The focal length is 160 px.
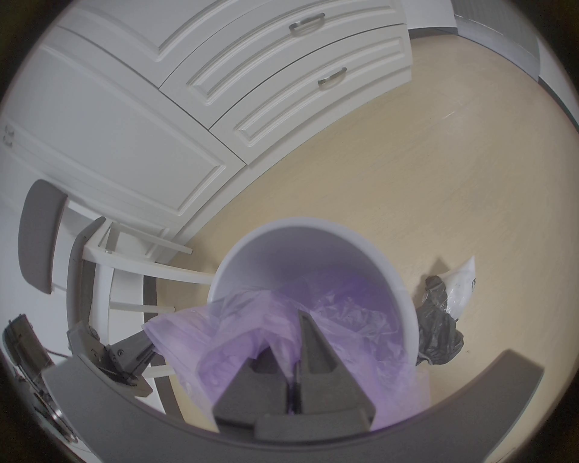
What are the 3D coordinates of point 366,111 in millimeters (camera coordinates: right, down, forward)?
(281, -444, 449)

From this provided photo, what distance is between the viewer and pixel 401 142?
355mm

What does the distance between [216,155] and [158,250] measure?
599mm

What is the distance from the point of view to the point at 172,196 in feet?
1.600

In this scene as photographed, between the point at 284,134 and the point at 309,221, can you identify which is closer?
the point at 309,221

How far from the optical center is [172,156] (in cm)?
37.8

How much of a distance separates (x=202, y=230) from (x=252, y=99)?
1.928ft

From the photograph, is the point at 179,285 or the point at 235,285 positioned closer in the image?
the point at 235,285

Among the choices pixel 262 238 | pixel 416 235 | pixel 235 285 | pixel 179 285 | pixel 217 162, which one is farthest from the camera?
pixel 179 285

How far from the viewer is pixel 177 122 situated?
12.26 inches

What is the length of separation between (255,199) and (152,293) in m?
0.949

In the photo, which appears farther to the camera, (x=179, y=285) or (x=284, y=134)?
(x=179, y=285)

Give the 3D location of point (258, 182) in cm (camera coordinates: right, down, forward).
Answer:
(-12.0, -19.3, 58.9)

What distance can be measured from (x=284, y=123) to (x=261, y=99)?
0.367 ft

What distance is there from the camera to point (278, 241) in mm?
186

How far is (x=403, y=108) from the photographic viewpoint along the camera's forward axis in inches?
14.89

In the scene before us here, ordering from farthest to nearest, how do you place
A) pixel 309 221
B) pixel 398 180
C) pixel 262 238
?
pixel 398 180 → pixel 262 238 → pixel 309 221

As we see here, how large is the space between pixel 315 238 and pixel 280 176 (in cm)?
43.3

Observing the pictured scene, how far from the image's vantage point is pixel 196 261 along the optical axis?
643mm

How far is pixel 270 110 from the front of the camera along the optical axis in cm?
39.0

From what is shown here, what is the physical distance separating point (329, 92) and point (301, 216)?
1.361ft

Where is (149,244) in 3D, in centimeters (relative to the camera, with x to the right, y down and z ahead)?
(-68.7, 5.7, 60.5)

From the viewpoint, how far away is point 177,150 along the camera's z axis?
1.227ft
